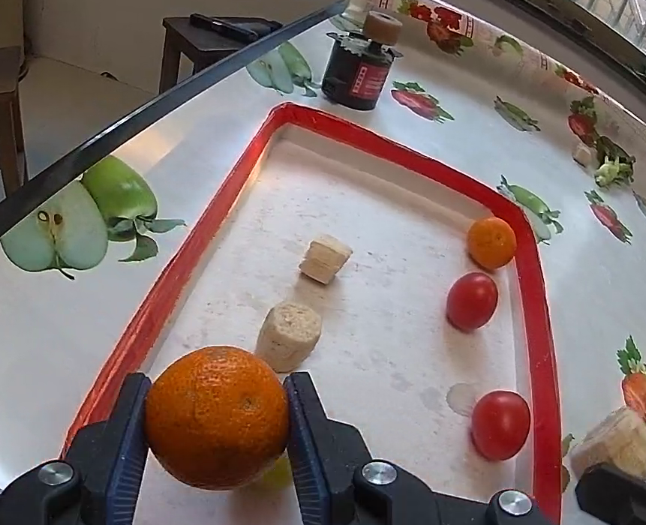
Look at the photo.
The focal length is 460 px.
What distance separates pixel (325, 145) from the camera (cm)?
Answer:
33.9 cm
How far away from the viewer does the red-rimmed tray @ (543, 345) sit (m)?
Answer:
0.254 m
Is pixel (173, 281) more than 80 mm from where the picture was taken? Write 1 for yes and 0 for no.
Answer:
1
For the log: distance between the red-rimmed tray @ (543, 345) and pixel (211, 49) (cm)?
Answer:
109.5 cm
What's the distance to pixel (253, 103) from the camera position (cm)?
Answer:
34.6 cm
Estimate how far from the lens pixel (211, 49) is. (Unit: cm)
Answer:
107.8 cm
